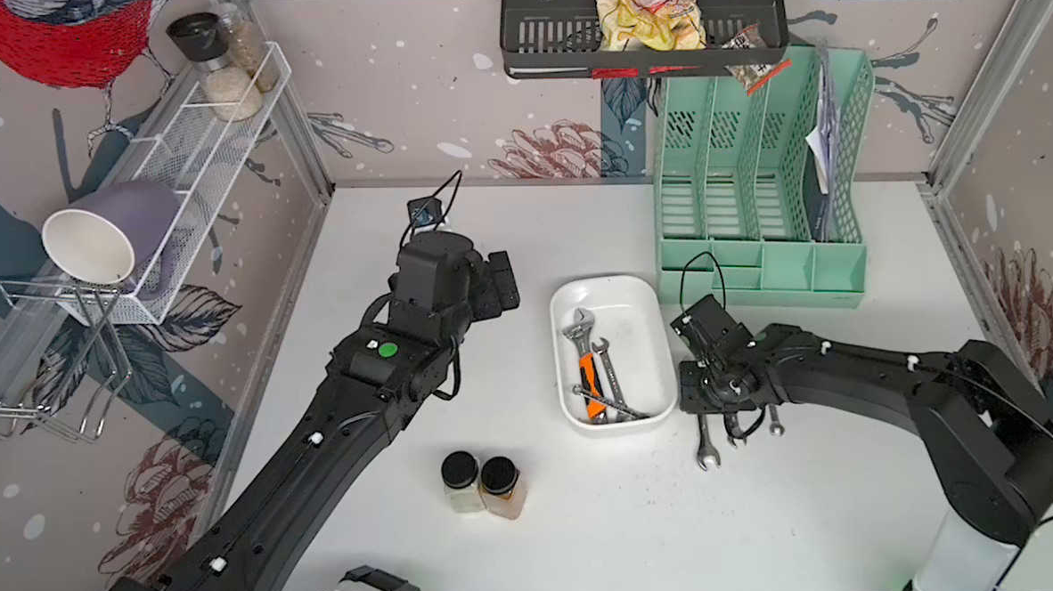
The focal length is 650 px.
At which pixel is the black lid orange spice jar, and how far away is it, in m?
(502, 491), 0.773 m
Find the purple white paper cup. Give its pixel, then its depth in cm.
(100, 239), 62.0 cm
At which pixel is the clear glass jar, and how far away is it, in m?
(246, 44), 0.864 m
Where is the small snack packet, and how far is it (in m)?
(751, 76), 0.915 m
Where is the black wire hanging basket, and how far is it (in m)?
(548, 28), 0.965 m
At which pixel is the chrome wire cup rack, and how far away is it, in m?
(45, 360), 0.674 m
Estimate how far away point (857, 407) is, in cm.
58.5
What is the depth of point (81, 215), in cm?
61.1
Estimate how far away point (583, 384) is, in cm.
95.5
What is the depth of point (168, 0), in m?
0.864
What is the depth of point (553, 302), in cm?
98.4
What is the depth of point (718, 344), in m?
0.743
